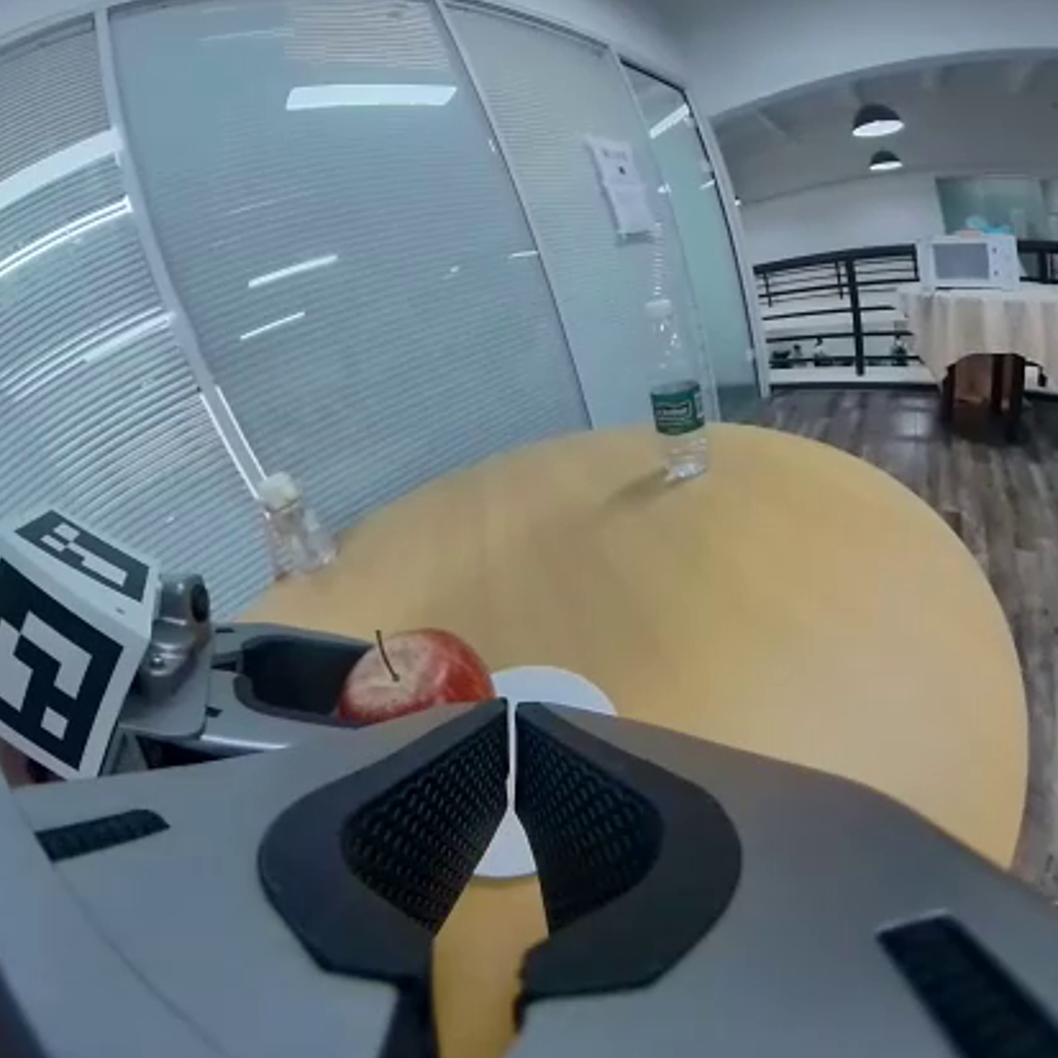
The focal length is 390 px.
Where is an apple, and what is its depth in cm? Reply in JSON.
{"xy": [411, 672], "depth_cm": 16.8}
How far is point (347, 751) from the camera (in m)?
0.071
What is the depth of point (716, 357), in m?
2.076
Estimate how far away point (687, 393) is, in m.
0.442
